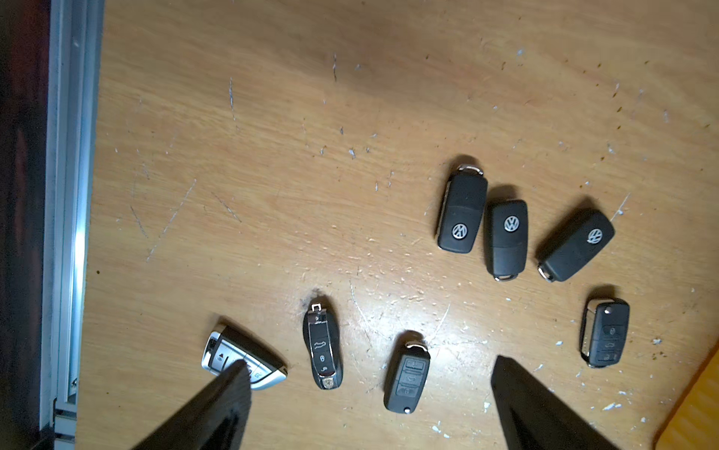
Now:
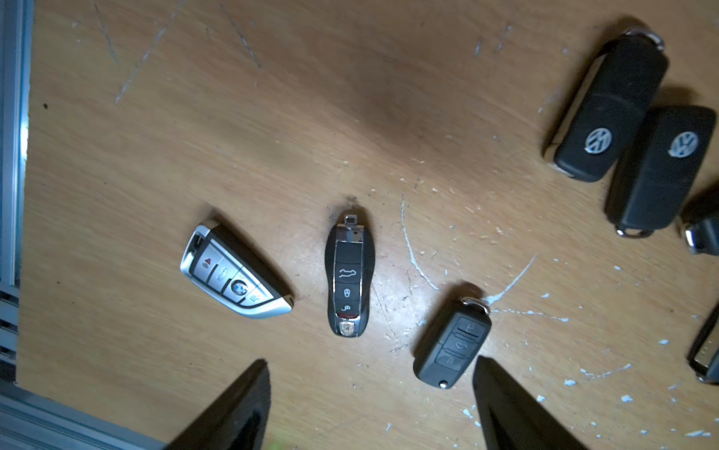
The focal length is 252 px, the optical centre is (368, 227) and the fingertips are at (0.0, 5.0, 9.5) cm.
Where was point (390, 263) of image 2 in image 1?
[351, 328]
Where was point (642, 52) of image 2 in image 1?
[469, 179]
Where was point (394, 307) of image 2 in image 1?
[361, 358]
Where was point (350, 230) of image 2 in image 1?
[317, 313]
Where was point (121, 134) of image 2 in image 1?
[151, 280]
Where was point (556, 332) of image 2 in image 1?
[482, 352]
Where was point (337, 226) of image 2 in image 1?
[308, 313]
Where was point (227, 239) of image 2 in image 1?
[232, 337]
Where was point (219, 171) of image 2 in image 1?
[221, 290]
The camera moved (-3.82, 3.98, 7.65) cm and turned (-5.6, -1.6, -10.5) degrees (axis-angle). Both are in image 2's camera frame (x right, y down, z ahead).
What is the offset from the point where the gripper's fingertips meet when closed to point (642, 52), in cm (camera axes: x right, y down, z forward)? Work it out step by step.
Match in image 1: (469, 179)
Lens distortion: small
Without the rotation = (469, 179) rotated by (5.6, 1.6, 10.5) degrees = (489, 173)
Disparity in x = 489 - 642 = -153 px
Pixels from centre = 489 - 368 = 121 px
Depth = (focal length * move right - pixels from centre * move ahead) / disparity = (252 * (-3.82) - 121 * 7.65) / (-153) = (-962.64 - 925.65) / (-153) = -1888.29 / (-153) = 12.3 cm
Right of the camera: about 13.4 cm
Down from the camera: about -8.0 cm
Offset = (right, down, depth) - fingertips = (13.4, -8.0, 12.3) - (0.0, 5.0, 9.5) = (13.4, -13.0, 2.8) cm
Between the fingers? no
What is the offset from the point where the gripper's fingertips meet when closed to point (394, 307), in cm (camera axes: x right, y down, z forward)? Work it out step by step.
Match in image 1: (361, 358)
Lens distortion: small
Without the rotation = (361, 358) rotated by (5.6, 1.6, 10.5) degrees = (348, 325)
Disparity in x = 348 - 394 = -46 px
Pixels from centre = 348 - 368 = -20 px
Depth = (focal length * move right - pixels from centre * move ahead) / disparity = (252 * (-3.82) - (-20) * 7.65) / (-46) = (-962.64 - (-153)) / (-46) = -809.64 / (-46) = 17.6 cm
Right of the camera: about 1.8 cm
Down from the camera: about 5.2 cm
Offset = (right, down, depth) - fingertips = (1.8, 5.2, 17.6) - (0.0, 5.0, 9.5) = (1.8, 0.2, 8.1) cm
Between the fingers? no
